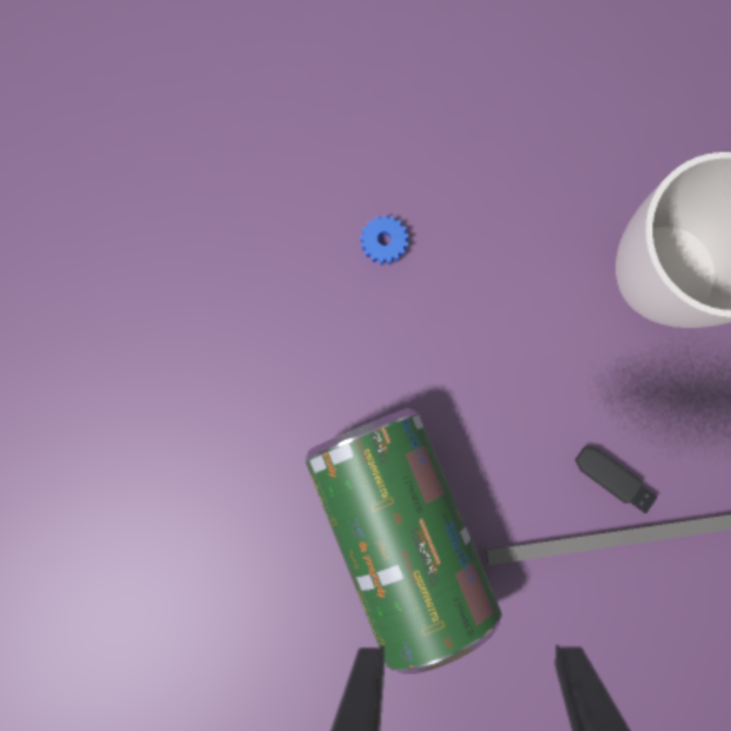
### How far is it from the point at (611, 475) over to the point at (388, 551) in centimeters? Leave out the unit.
14.1

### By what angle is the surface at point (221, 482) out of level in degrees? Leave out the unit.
0

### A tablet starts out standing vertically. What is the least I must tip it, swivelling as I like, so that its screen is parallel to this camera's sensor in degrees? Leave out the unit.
84

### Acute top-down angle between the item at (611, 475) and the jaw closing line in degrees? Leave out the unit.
37

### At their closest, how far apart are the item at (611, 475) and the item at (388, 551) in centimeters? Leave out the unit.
7.7

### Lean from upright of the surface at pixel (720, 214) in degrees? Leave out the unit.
9

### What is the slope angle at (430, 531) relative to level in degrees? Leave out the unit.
28

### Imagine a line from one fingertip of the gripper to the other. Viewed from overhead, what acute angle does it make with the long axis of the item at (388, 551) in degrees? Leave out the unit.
68

